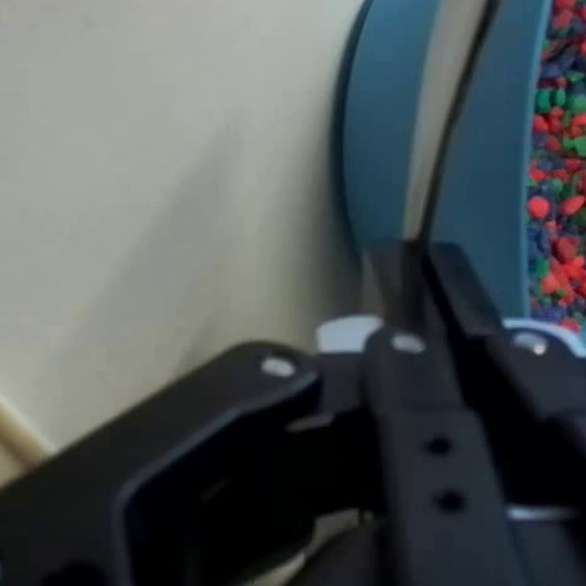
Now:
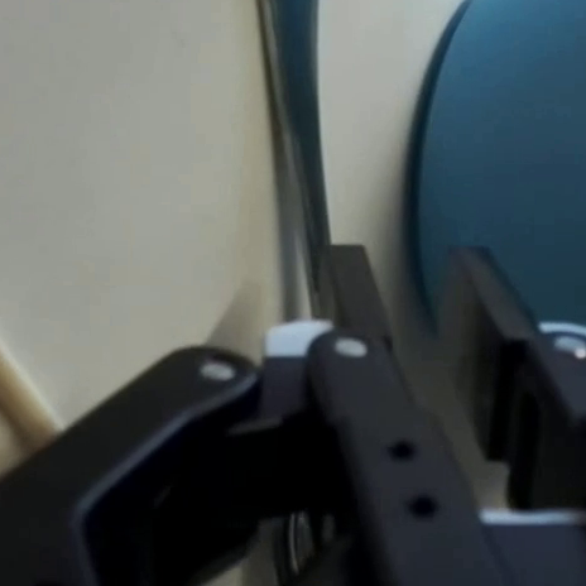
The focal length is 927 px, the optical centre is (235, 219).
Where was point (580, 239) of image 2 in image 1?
[475, 188]
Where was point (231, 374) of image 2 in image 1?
on the gripper
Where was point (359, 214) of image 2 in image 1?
[283, 176]
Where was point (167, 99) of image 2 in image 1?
[75, 74]
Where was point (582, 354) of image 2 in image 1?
on the gripper
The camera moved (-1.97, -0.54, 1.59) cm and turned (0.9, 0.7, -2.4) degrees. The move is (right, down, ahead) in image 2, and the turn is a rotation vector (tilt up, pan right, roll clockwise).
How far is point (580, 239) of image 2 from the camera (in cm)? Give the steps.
Match in image 1: (475, 188)
Lens distortion: small
Without the rotation = (475, 188) rotated by (-0.9, -0.7, 2.4) degrees = (464, 212)
Parallax in x = 464 - 580 = -116 px
Pixels from centre = 464 - 235 = 229 px
Depth = (focal length * move right - pixels from centre * move ahead) / parallax = (927 * (-1.97) - 229 * 1.59) / (-116) = (-1826.19 - 364.11) / (-116) = -2190.3 / (-116) = 18.9 cm
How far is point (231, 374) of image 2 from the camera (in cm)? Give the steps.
Match in image 1: it moves with the camera, so can't triangulate
Estimated depth ≈ 11.8 cm
